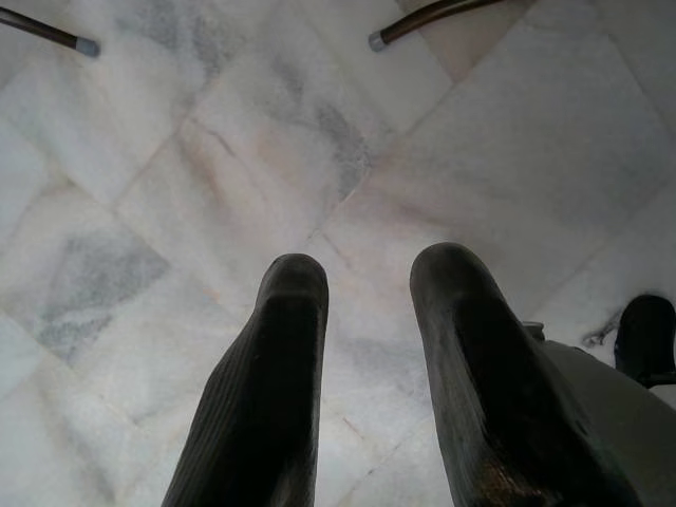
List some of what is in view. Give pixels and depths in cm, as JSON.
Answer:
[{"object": "white floor tiles", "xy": [160, 168], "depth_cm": 68.6}]

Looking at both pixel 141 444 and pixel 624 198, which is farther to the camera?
pixel 141 444

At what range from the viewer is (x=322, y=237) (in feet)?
2.181

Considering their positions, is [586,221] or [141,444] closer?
[586,221]

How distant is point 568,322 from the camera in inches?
24.81

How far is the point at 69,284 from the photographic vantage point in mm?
714

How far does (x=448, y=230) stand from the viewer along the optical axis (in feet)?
2.117

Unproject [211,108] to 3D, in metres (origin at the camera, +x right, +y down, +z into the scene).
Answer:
(-0.198, -0.224, 0.673)

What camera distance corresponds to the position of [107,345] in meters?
0.712

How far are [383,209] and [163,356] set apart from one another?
42.5cm

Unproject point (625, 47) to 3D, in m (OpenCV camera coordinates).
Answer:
(0.408, -0.293, 0.615)

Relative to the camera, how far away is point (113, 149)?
27.28 inches

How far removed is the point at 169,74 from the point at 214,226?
249mm

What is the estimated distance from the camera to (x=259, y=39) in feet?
2.179

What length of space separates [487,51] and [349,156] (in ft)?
0.827

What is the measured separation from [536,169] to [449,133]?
13.5 centimetres

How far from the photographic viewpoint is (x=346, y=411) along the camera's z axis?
2.199ft
